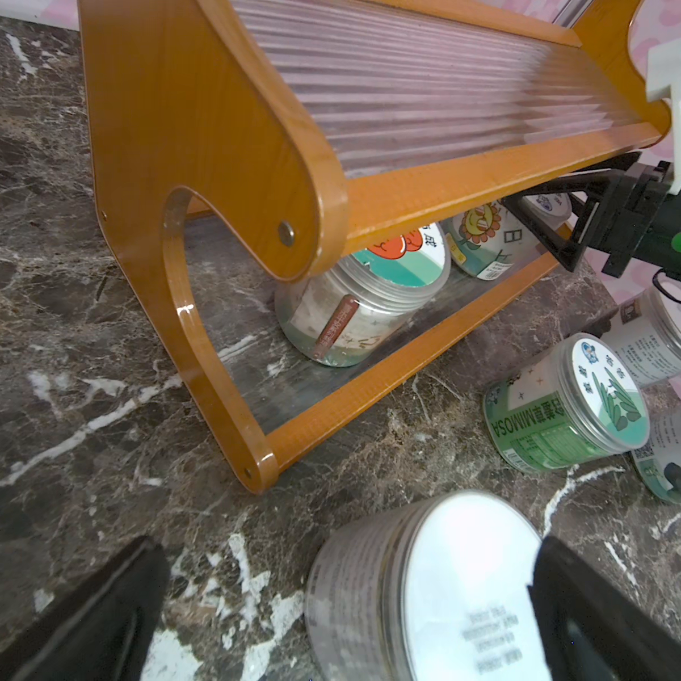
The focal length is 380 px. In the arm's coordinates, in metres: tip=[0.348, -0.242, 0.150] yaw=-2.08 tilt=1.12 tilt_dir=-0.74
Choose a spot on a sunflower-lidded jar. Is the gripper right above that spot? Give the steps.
Sunflower-lidded jar: at (482, 239)
Going straight down, the gripper lands at: (233, 587)
Offset right in the picture ≈ 0.173 m
Offset up in the picture ≈ 0.259 m
Picture right, in the arm's axes = (cos(yaw), sin(yaw)) = (cos(-2.08), sin(-2.08)) = (-0.487, -0.873)
Picture up, in the arm's axes = (-sin(yaw), cos(yaw)) = (0.873, -0.487)
Move = offset right * picture right + offset up * picture up = 0.173 * (-0.487, -0.873) + 0.259 * (0.873, -0.487) = (0.142, -0.277) m
New position = tip + move = (0.348, -0.242) + (0.142, -0.277) = (0.490, -0.519) m
Length of the move = sqrt(0.142^2 + (-0.277)^2) = 0.311 m
Lined up (within 0.02 m)? 0.311 >= 0.02, so no
